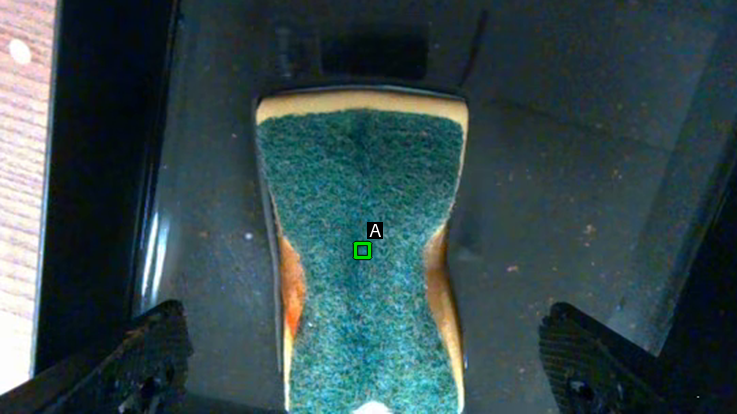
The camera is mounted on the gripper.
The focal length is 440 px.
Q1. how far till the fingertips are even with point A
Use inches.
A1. 0.9 inches

